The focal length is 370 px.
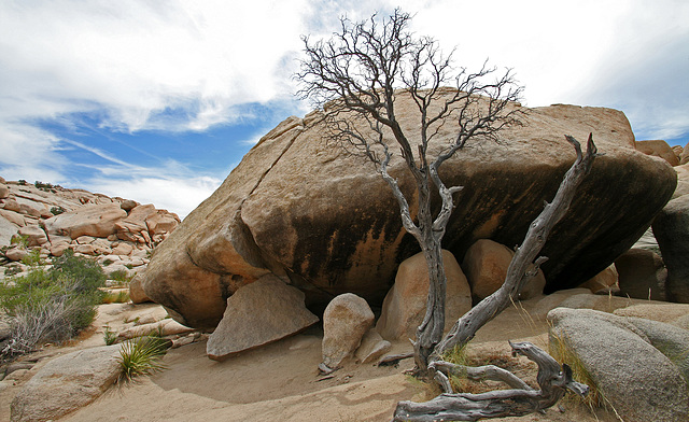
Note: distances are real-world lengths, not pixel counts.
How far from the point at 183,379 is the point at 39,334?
5.42m

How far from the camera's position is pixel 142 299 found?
47.4ft

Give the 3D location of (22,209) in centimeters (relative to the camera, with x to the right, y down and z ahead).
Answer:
(-2711, -14, 3089)

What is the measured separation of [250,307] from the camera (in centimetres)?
720

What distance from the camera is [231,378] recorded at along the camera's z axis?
6.19 meters

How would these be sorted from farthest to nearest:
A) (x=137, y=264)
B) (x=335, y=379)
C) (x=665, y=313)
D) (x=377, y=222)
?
(x=137, y=264) > (x=377, y=222) > (x=335, y=379) > (x=665, y=313)

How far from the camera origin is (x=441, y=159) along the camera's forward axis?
5375mm

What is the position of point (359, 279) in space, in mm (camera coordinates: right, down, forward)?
(285, 1339, 7199)

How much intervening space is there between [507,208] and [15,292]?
41.6 feet

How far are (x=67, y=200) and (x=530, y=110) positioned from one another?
48.0 metres

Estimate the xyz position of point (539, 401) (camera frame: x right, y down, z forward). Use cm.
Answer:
(144, 140, 270)

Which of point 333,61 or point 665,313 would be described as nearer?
point 665,313

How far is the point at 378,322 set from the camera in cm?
683

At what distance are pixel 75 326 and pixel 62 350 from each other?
1545mm

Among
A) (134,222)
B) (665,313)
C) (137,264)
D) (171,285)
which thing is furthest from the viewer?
(134,222)

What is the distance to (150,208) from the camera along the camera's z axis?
1318 inches

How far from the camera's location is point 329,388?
491 cm

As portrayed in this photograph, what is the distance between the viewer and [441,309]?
4609mm

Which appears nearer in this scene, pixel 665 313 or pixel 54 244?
pixel 665 313

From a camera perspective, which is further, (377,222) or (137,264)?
(137,264)

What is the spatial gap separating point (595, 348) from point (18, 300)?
12.4 metres

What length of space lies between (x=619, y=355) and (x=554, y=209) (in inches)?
76.8

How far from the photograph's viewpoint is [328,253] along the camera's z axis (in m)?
6.64
